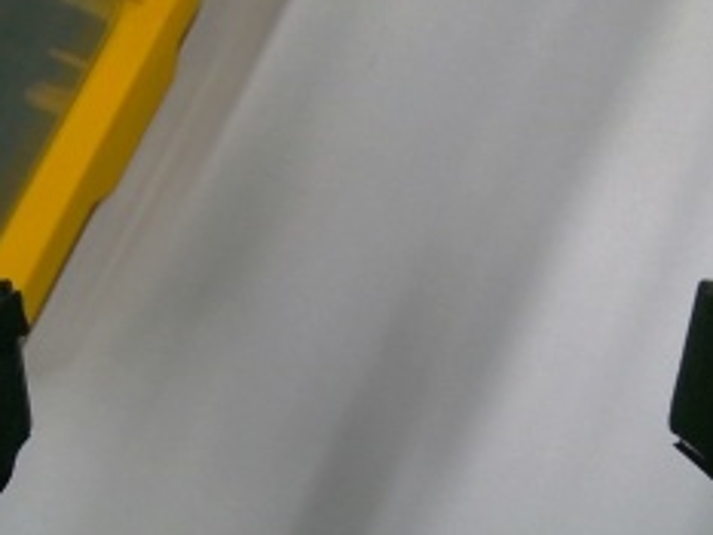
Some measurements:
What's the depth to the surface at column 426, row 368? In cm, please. 20.6
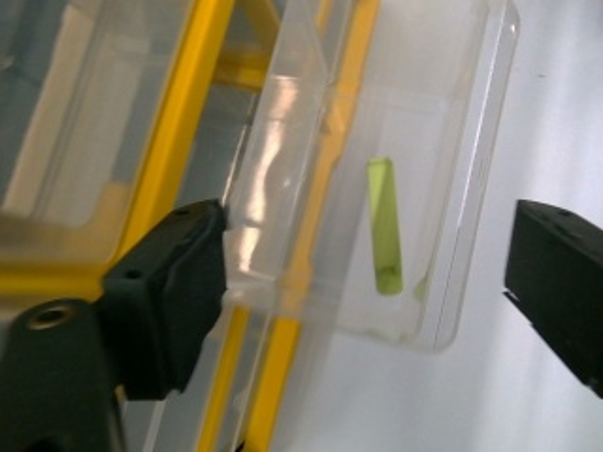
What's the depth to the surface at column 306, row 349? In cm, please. 31.8
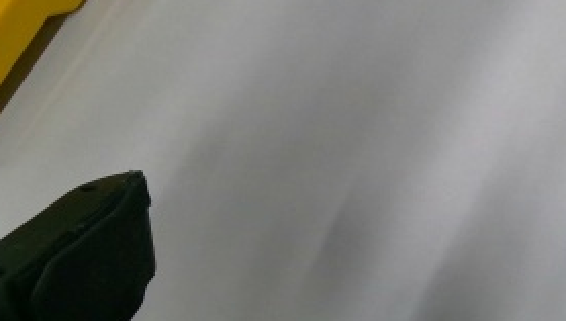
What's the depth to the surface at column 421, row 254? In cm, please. 12.7
